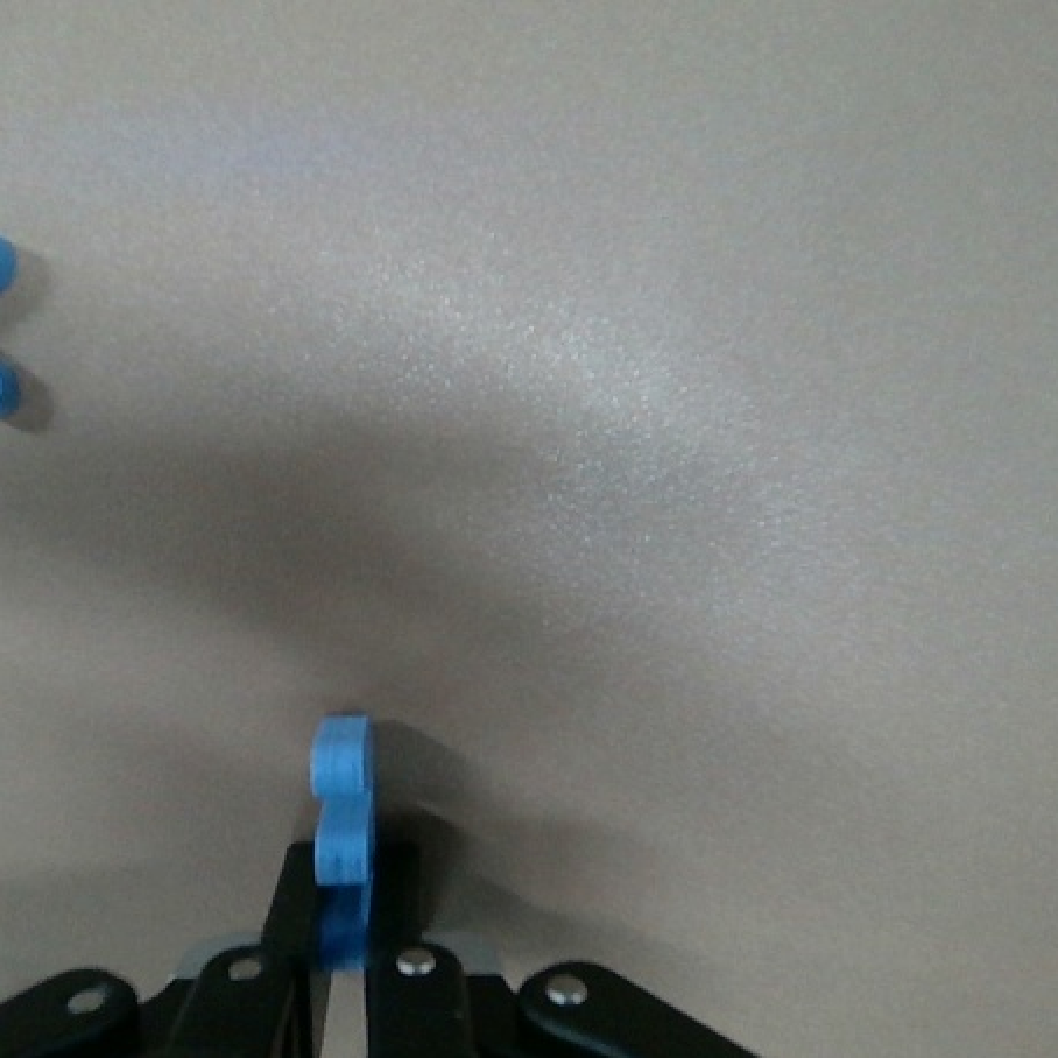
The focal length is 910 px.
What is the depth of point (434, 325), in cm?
14.3
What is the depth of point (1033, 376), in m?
0.143
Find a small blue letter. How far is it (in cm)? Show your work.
Position in the image: (341, 779)
Endpoints: (342, 716), (342, 970)
Size in the image = 970 - 716 = 254 px
True size ≈ 3.8 cm
Distance = focal length * true size / size in the image = 910 * 3.8 / 254 = 13.6 cm
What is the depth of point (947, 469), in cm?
14.5
